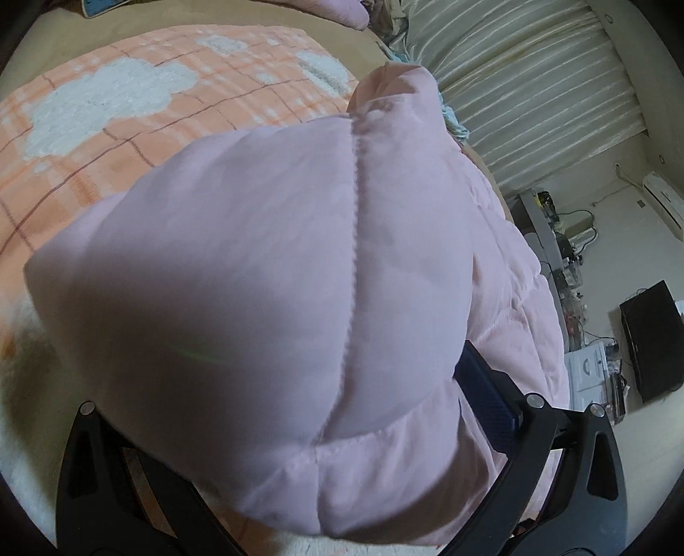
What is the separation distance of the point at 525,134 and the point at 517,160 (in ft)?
0.971

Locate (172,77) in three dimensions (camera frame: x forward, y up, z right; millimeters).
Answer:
(132, 154, -134)

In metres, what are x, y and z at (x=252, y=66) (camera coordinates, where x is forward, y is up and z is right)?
(0.199, 0.213, -0.092)

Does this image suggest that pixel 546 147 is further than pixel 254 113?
Yes

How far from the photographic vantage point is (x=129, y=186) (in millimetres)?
94

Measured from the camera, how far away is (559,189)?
2.018 metres

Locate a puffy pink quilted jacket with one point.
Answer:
[257, 257]

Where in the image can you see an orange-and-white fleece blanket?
(107, 93)

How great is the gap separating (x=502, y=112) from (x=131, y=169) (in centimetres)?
268.1

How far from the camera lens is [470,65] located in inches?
60.97

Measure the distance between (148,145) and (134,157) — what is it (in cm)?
1.3

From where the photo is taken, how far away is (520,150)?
1.909 meters

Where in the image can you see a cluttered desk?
(556,239)

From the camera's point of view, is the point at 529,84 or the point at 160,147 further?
the point at 529,84

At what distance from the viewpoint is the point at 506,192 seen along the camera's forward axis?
7.490 feet

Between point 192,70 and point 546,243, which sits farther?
point 546,243

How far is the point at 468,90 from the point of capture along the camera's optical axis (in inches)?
68.41

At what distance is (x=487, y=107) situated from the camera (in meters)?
1.774

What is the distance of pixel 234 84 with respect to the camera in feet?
0.568
